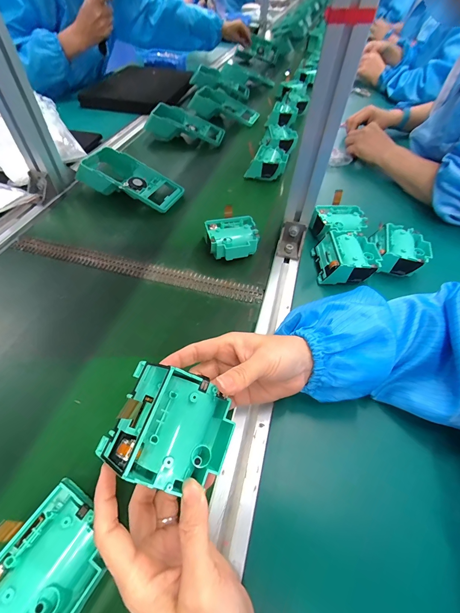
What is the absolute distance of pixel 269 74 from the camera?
1.306 metres

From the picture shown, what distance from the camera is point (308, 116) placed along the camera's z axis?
13.20 inches

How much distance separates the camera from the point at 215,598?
0.490 ft

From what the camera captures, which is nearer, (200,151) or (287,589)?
(287,589)

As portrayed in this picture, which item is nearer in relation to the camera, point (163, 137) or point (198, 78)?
point (163, 137)

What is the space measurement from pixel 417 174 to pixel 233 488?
0.646 metres

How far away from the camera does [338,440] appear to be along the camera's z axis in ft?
1.448

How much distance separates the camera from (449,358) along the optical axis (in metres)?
0.273

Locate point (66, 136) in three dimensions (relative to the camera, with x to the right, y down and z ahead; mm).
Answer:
(-327, -339, 565)

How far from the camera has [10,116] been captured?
42.9cm

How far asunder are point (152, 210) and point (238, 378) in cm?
40.3

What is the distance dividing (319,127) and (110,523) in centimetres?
42.5

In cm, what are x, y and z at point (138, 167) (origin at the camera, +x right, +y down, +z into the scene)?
(-17.6, -26.8, 54.4)

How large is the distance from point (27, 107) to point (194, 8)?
111.1 centimetres

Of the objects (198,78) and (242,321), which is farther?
(198,78)

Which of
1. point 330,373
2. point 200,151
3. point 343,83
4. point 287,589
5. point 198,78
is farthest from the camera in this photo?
point 198,78

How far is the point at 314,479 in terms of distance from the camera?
1.434 feet

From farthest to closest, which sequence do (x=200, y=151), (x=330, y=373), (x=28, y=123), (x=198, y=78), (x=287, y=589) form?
(x=198, y=78)
(x=200, y=151)
(x=28, y=123)
(x=287, y=589)
(x=330, y=373)

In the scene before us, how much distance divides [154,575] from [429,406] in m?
0.263

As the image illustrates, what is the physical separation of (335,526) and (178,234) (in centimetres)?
50.8

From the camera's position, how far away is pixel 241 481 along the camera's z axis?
25.0 centimetres

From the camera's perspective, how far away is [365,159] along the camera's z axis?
63.1 cm

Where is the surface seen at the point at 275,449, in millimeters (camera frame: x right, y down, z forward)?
(73, 230, 454)
